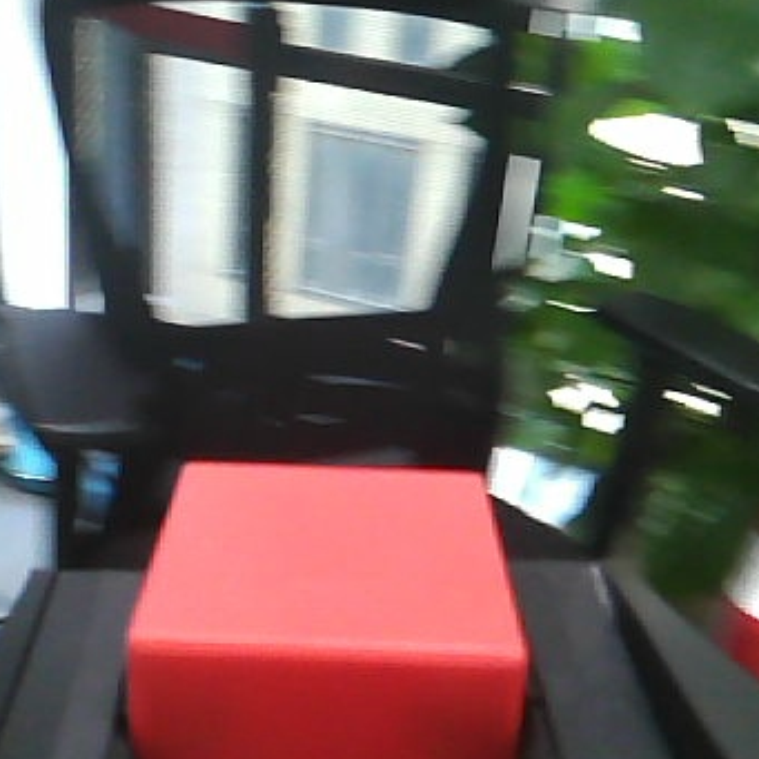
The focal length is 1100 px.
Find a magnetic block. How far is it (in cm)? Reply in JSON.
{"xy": [328, 677], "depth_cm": 8.1}
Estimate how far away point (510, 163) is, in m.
1.212
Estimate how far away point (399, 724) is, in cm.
8.2
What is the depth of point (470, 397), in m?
1.245
